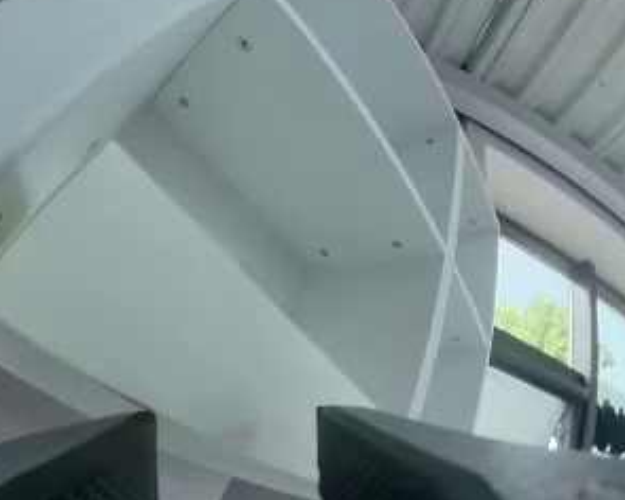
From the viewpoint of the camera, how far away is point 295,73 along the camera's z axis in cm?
28.2

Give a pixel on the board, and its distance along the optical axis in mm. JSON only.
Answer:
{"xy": [162, 314], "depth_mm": 104}

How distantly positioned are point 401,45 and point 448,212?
0.293 metres

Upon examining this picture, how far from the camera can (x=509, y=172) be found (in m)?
1.408

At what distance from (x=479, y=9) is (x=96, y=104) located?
160.7 centimetres

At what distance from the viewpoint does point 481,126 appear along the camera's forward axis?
4.514ft

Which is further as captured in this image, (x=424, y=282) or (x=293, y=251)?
(x=293, y=251)

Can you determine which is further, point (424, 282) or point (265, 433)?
point (424, 282)

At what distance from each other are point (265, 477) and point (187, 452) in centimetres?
6.5

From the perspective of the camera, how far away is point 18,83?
7.9 centimetres

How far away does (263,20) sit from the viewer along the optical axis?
24.4 cm

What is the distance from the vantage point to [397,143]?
25.69 inches

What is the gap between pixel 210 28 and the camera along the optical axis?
0.839ft

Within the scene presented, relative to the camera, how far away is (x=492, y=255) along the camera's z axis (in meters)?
0.702

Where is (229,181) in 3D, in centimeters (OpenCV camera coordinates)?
(-11.8, -10.2, 45.1)

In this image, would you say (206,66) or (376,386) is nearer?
(206,66)

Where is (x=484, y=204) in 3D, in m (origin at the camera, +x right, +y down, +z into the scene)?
(0.383, -0.098, 0.702)

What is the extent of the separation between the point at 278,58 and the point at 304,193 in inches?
7.26
